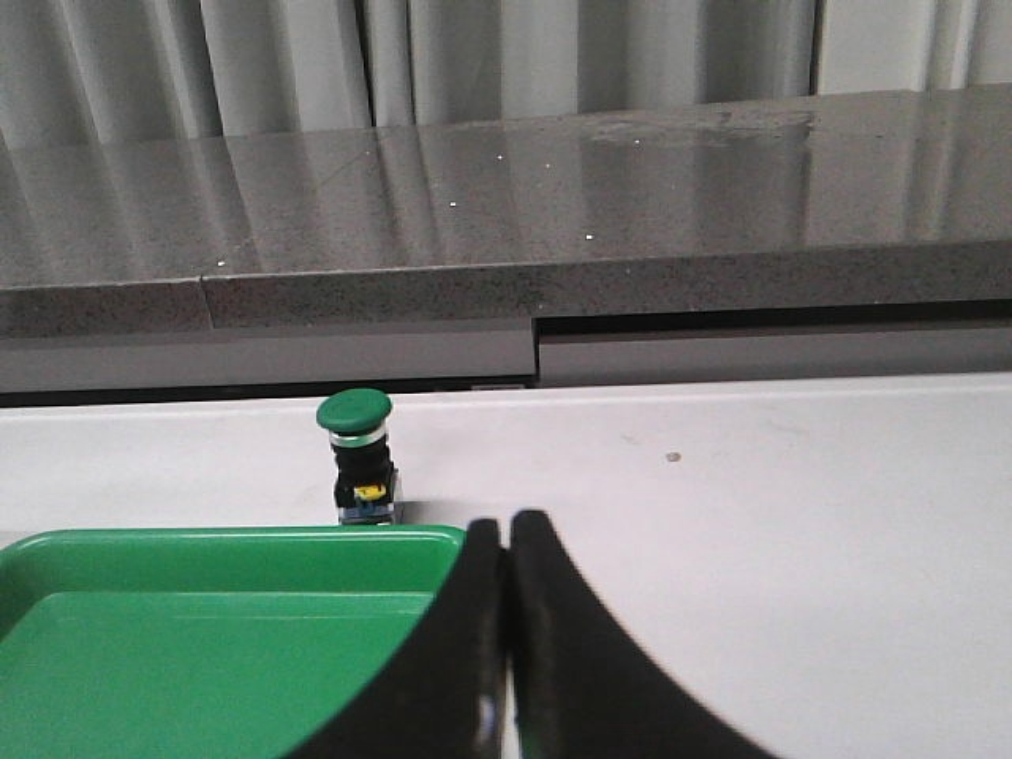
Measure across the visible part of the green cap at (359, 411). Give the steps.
Real span ≈ 3.6 cm
Edges: (318, 411), (389, 411)
Span in pixels = 389 - 318 = 71 px
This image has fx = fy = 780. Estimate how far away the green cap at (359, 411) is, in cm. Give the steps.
Distance from the camera = focal length · real span / span in pixels = 780 · 3.6 / 71 = 39.5 cm
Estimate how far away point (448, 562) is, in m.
0.37
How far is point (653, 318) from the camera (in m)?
0.54
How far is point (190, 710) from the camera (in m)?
0.33
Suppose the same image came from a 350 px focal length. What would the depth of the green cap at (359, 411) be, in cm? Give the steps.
Distance from the camera = focal length · real span / span in pixels = 350 · 3.6 / 71 = 17.7 cm
